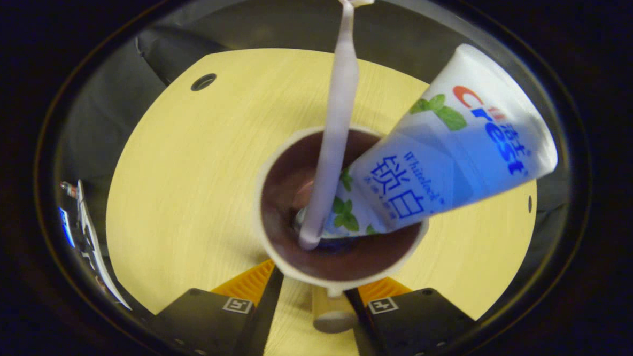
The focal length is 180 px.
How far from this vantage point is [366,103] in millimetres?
219

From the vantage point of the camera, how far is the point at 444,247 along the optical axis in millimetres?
173

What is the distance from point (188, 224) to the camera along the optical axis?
0.528ft

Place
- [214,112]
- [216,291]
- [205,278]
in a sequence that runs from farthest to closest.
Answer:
[214,112] → [205,278] → [216,291]

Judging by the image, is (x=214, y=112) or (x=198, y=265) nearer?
(x=198, y=265)

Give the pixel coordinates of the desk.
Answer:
[182,192]

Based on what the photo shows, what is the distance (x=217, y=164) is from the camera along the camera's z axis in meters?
0.18

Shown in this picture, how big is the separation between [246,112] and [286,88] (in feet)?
0.24

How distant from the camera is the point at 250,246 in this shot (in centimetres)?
16.2

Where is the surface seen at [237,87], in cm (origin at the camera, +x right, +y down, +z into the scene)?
(-12.5, -16.7, 22.0)

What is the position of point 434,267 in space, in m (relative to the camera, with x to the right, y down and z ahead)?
(0.165, 0.137, 0.164)

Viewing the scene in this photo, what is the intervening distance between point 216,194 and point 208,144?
0.08 meters

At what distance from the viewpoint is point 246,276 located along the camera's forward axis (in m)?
0.09

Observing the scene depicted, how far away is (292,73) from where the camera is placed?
0.23 meters

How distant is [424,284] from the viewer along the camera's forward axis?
0.16m

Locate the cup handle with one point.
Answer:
(329,315)

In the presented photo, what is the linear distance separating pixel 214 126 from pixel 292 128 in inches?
4.42

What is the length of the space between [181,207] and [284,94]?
0.23 meters

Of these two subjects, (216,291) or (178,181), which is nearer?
(216,291)
